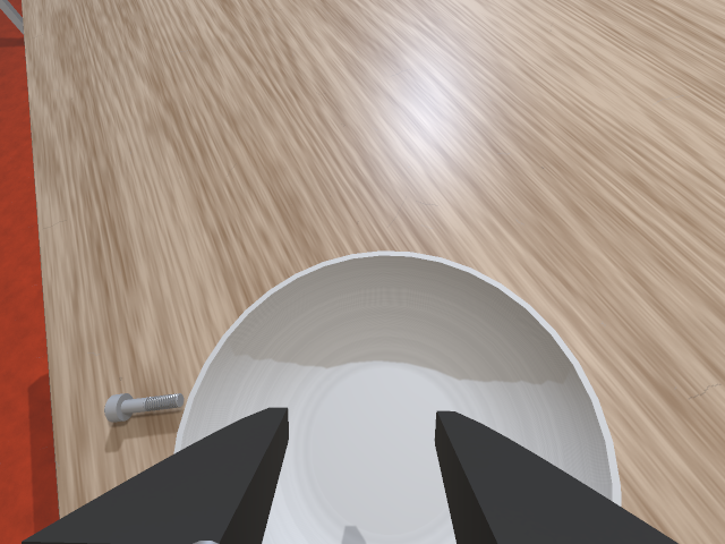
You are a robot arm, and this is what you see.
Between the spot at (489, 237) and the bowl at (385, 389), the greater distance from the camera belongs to the spot at (489, 237).
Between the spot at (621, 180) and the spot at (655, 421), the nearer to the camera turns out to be the spot at (655, 421).
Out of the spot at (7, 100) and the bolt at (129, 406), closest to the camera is the bolt at (129, 406).
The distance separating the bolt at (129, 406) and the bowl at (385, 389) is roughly 6 inches.
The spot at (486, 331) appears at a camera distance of 8 inches.
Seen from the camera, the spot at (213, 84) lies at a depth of 15 inches.
